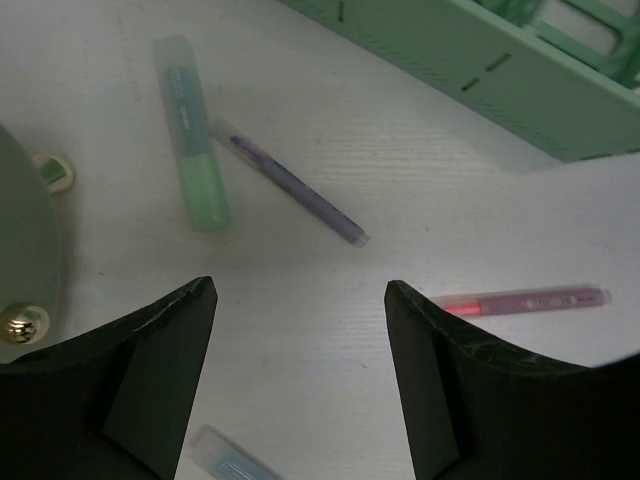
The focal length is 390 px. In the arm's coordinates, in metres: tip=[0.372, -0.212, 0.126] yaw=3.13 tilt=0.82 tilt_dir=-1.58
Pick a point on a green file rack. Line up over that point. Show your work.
Green file rack: pixel (480, 51)
Going straight down, the gripper lands at: (306, 259)
Gap right in the image: about 0.081 m
Gap up in the image: about 0.102 m
Image right, in the arm's axes = (cos(yaw), sin(yaw)) = (cos(3.13), sin(3.13)) = (-1.000, 0.012)
Image up, in the arm's axes = (-sin(yaw), cos(yaw)) = (-0.012, -1.000)
Move = gap right * image right + gap up * image up = 0.081 * (-1.000, 0.012) + 0.102 * (-0.012, -1.000) = (-0.082, -0.101) m
Target = tip + move = (0.372, -0.212) + (-0.082, -0.101) = (0.290, -0.313) m
Length of the move = sqrt((-0.082)^2 + (-0.101)^2) = 0.130 m
Lined up before moving (within 0.02 m)? 0.130 >= 0.02, so no
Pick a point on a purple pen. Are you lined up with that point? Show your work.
Purple pen: pixel (295, 184)
Going straight down, the gripper lands at: (306, 259)
Gap right in the image: about -0.007 m
Gap up in the image: about 0.048 m
Image right, in the arm's axes = (cos(yaw), sin(yaw)) = (cos(3.13), sin(3.13)) = (-1.000, 0.012)
Image up, in the arm's axes = (-sin(yaw), cos(yaw)) = (-0.012, -1.000)
Move = gap right * image right + gap up * image up = -0.007 * (-1.000, 0.012) + 0.048 * (-0.012, -1.000) = (0.006, -0.048) m
Target = tip + move = (0.372, -0.212) + (0.006, -0.048) = (0.378, -0.260) m
Length of the move = sqrt(0.006^2 + (-0.048)^2) = 0.048 m
Lined up (within 0.02 m)? 0.048 >= 0.02, so no
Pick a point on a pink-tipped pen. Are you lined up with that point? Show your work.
Pink-tipped pen: pixel (525, 301)
Going straight down, the gripper lands at: (306, 259)
Gap right in the image: about 0.138 m
Gap up in the image: about -0.025 m
Image right, in the arm's axes = (cos(yaw), sin(yaw)) = (cos(3.13), sin(3.13)) = (-1.000, 0.012)
Image up, in the arm's axes = (-sin(yaw), cos(yaw)) = (-0.012, -1.000)
Move = gap right * image right + gap up * image up = 0.138 * (-1.000, 0.012) + (-0.025) * (-0.012, -1.000) = (-0.138, 0.027) m
Target = tip + move = (0.372, -0.212) + (-0.138, 0.027) = (0.234, -0.185) m
Length of the move = sqrt((-0.138)^2 + 0.027^2) = 0.141 m
Lined up (within 0.02 m)? 0.141 >= 0.02, so no
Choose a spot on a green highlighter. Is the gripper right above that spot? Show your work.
Green highlighter: pixel (191, 150)
Going straight down, the gripper lands at: (306, 259)
Gap right in the image: about -0.070 m
Gap up in the image: about 0.068 m
Image right, in the arm's axes = (cos(yaw), sin(yaw)) = (cos(3.13), sin(3.13)) = (-1.000, 0.012)
Image up, in the arm's axes = (-sin(yaw), cos(yaw)) = (-0.012, -1.000)
Move = gap right * image right + gap up * image up = -0.070 * (-1.000, 0.012) + 0.068 * (-0.012, -1.000) = (0.069, -0.069) m
Target = tip + move = (0.372, -0.212) + (0.069, -0.069) = (0.441, -0.281) m
Length of the move = sqrt(0.069^2 + (-0.069)^2) = 0.098 m
Lined up (within 0.02 m)? 0.098 >= 0.02, so no
